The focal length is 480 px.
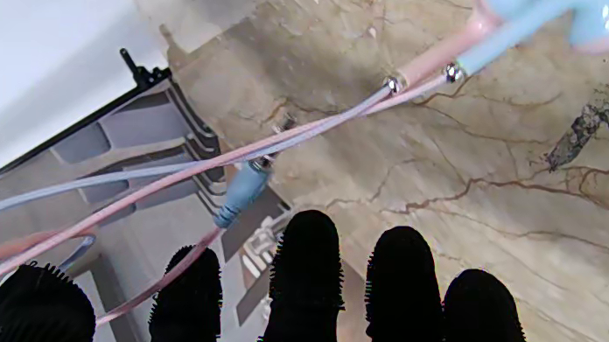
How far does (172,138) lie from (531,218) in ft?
2.669

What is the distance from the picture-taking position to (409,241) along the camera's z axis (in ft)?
0.408

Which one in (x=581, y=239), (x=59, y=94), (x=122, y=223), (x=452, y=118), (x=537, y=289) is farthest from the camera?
(x=59, y=94)

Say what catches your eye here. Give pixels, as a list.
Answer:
- plug (243,191)

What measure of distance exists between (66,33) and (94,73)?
0.463 feet

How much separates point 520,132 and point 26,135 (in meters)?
1.604

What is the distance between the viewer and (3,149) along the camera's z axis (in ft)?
4.798

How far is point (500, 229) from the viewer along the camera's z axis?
262mm

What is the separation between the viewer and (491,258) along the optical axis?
0.286 metres

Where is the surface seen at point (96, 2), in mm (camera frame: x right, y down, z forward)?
(-612, -493, 1408)

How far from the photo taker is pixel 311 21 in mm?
307

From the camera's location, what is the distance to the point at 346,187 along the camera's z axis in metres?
0.434

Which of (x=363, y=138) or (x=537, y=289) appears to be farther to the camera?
(x=363, y=138)

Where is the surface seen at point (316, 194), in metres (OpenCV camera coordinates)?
(0.012, 0.027, 0.532)

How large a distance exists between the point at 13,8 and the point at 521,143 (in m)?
1.482

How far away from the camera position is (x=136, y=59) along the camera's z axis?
0.954 meters

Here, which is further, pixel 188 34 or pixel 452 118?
pixel 188 34

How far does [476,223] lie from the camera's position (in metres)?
0.279
